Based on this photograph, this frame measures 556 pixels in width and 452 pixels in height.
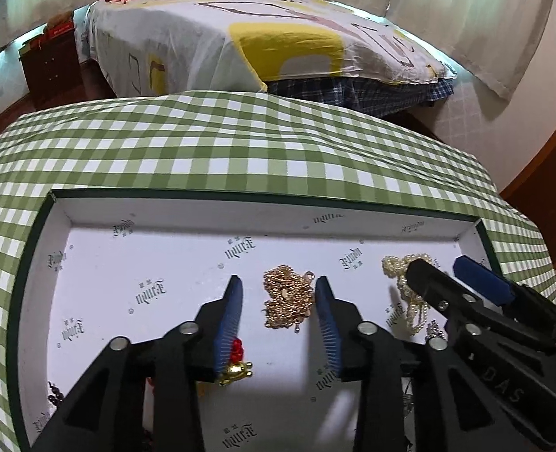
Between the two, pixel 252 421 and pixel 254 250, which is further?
pixel 254 250

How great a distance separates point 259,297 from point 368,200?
0.112 metres

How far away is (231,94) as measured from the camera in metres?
0.249

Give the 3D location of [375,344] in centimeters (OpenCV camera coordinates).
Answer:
(3.2, 3.9, 6.7)

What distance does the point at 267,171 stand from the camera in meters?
0.171

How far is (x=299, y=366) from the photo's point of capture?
11.2 centimetres

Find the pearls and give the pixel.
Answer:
[402,286]

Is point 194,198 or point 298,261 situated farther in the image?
point 298,261

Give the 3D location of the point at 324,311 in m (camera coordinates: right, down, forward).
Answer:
(0.020, 0.036, 0.095)

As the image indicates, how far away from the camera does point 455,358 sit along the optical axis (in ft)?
0.174

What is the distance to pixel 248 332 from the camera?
0.118 meters

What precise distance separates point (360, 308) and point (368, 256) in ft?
0.125

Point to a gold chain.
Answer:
[287, 302]

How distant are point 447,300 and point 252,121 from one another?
9.06 inches

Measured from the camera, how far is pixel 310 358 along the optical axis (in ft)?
0.379

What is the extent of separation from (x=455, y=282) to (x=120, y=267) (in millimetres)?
185

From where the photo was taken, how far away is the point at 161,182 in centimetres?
16.0

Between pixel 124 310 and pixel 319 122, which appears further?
pixel 319 122

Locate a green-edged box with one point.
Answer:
(33, 245)

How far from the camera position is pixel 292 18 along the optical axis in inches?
12.88
